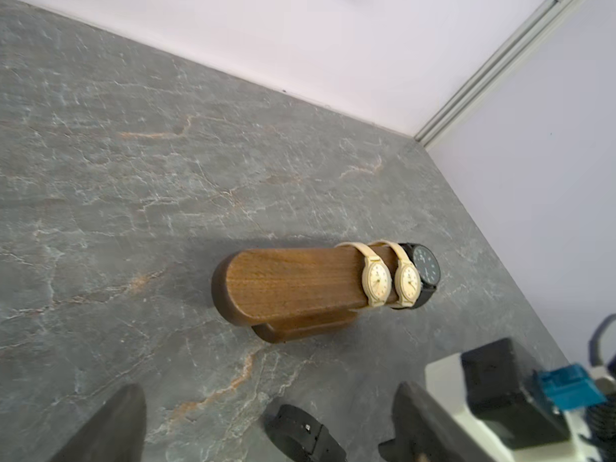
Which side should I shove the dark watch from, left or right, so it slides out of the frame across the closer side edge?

left

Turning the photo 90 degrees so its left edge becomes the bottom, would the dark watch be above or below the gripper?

above

